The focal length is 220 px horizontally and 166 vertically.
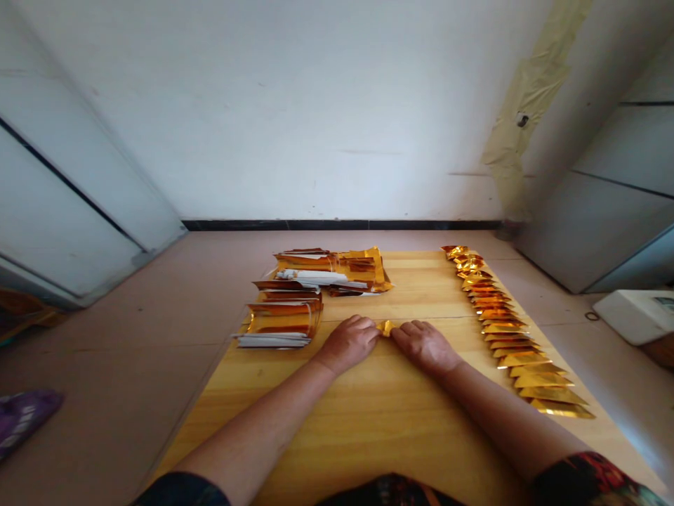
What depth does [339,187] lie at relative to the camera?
1.53 m

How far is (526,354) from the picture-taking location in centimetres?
33.5

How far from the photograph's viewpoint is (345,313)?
48.8 centimetres

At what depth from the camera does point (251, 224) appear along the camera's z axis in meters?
1.85

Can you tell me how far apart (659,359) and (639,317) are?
0.27 metres

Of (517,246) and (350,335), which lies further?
(517,246)

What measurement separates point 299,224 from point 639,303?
6.589 ft

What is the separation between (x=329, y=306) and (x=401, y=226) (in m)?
1.42

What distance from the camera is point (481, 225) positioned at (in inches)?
63.58

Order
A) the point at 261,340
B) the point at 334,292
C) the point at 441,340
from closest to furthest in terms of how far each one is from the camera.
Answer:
the point at 441,340 → the point at 261,340 → the point at 334,292

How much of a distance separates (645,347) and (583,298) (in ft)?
1.10

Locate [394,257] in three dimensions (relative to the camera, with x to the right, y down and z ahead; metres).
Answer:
(0.177, 0.020, 0.654)

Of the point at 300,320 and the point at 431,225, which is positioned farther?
the point at 431,225

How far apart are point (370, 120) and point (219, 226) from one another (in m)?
1.43

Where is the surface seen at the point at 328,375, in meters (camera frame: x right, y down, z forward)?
(-0.009, 0.237, 0.337)

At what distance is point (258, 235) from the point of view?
1.87 m

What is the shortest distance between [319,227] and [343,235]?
0.750 feet

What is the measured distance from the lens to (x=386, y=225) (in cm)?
173.9

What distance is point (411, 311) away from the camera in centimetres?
46.1

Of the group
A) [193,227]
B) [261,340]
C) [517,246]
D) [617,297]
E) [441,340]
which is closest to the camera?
[441,340]

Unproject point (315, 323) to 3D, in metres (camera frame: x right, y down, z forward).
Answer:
(-0.037, 0.186, 0.465)

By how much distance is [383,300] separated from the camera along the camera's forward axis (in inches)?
19.83

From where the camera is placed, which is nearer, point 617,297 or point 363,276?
point 363,276
